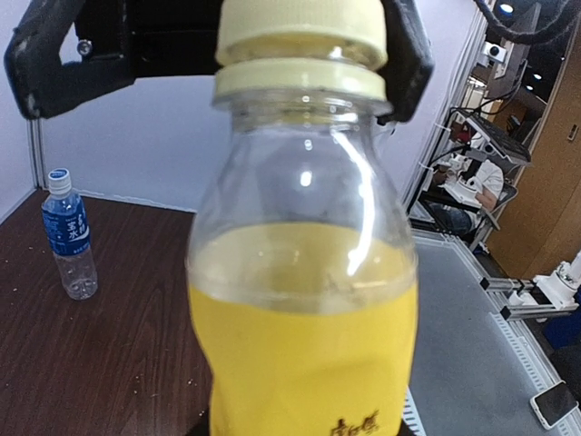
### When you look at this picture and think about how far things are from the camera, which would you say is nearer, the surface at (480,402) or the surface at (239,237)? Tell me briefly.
Going with the surface at (239,237).

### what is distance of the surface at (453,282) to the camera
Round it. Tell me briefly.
Estimated at 0.71 m.

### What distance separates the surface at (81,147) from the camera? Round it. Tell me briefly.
0.61 m or so.

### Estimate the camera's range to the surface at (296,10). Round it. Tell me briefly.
0.04 m from the camera.

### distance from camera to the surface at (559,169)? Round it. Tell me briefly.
That's 1.88 m.

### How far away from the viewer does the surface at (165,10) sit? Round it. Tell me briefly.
Approximately 0.09 m.

